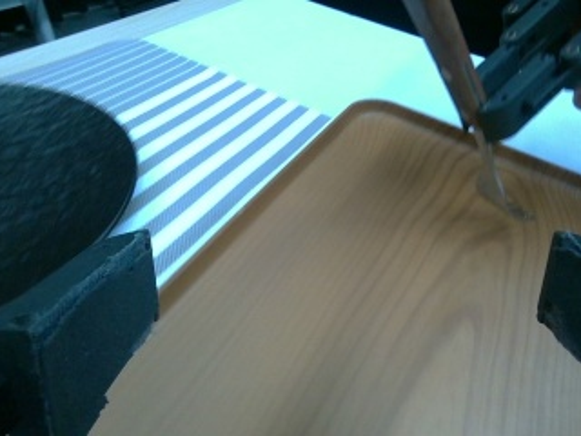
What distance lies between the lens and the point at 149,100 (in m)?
0.34

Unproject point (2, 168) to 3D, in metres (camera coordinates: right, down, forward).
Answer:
(-0.178, -0.031, 0.251)

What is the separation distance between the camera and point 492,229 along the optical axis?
25.9 centimetres

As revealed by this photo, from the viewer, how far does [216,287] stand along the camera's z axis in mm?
211

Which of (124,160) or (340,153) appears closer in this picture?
(124,160)

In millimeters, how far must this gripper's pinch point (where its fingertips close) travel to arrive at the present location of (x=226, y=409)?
105

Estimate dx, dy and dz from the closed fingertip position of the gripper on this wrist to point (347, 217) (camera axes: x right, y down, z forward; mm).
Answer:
(21, -7, 144)

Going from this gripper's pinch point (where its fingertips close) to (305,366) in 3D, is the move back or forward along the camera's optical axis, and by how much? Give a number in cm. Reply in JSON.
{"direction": "forward", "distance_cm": 7.3}

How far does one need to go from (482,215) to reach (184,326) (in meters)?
0.21

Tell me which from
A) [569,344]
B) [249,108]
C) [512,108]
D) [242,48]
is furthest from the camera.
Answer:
[242,48]

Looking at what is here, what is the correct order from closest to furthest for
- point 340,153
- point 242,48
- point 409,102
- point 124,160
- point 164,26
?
point 124,160
point 340,153
point 409,102
point 242,48
point 164,26

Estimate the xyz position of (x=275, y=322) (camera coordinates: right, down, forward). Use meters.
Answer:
(-0.008, 0.053, 0.200)

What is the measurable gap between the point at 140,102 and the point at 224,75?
8.5cm

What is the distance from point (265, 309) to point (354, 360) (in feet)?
0.17

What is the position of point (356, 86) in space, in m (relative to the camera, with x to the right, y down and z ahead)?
(0.066, -0.130, 0.385)

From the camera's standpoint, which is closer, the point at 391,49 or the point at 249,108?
the point at 249,108

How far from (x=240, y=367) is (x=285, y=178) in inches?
5.15

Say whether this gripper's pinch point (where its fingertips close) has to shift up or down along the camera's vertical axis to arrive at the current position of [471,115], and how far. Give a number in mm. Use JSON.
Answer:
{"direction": "up", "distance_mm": 55}

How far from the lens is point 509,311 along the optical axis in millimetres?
215

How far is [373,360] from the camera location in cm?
18.9

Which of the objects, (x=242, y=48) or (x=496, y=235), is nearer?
(x=496, y=235)

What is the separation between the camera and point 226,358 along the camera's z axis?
0.18m

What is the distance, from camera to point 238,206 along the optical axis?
0.849 feet

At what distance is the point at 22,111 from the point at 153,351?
20.6 centimetres

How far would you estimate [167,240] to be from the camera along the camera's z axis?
0.23 m

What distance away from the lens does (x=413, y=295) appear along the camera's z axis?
8.56 inches

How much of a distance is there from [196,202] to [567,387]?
0.757 ft
